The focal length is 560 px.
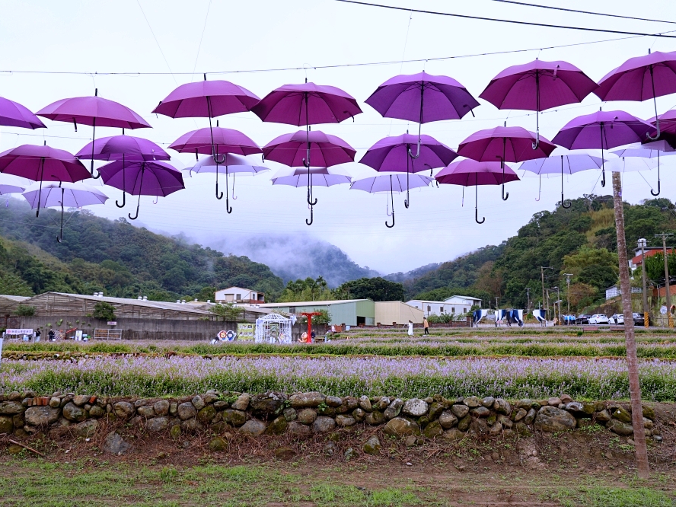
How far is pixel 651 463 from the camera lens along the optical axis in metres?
6.98

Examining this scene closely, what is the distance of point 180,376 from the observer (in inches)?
335

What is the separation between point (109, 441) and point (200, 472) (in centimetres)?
155

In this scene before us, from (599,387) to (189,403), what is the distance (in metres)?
6.24

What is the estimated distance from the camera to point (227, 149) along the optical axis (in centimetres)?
838

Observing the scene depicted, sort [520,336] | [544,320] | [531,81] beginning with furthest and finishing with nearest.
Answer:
[544,320] > [520,336] > [531,81]

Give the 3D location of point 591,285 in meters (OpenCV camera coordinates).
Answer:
(32.31, 4.03, 72.16)

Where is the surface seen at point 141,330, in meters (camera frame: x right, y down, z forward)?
(-12.17, 4.77, 34.10)

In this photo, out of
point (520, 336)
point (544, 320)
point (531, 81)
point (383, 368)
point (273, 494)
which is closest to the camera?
point (273, 494)

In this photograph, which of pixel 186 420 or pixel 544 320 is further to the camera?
pixel 544 320

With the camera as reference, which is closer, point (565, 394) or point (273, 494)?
point (273, 494)

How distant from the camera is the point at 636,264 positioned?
71434 mm

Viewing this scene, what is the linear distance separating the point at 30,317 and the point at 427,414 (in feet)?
113

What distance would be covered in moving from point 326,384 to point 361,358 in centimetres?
302

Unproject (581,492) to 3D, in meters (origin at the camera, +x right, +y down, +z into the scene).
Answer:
(2.60, 2.54, 6.02)

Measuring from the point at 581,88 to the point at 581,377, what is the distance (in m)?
4.54

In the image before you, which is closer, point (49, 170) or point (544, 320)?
point (49, 170)

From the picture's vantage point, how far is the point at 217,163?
323 inches

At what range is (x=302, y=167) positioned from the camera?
360 inches

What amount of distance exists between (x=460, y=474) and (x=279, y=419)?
2.40m

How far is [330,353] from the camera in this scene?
1639 centimetres

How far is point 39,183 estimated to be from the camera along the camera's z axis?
8648 millimetres

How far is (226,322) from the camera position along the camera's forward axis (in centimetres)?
3910
